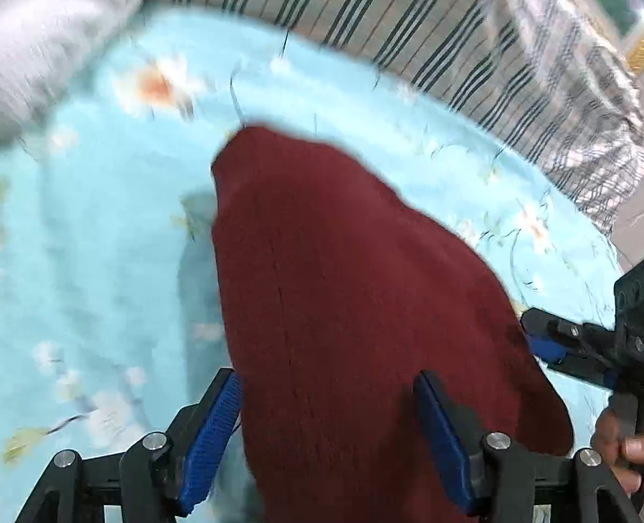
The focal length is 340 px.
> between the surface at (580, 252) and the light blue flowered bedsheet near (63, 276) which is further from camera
Probably the surface at (580, 252).
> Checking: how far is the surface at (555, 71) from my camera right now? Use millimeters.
The surface at (555, 71) sits about 441 millimeters away.
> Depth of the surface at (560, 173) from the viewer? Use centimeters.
I'd estimate 61.7 centimeters.
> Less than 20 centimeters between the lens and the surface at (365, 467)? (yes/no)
yes
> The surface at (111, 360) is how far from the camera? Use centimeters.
The surface at (111, 360) sits about 13.7 centimeters away.
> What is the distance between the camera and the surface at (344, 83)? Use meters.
I'd estimate 0.405 meters.
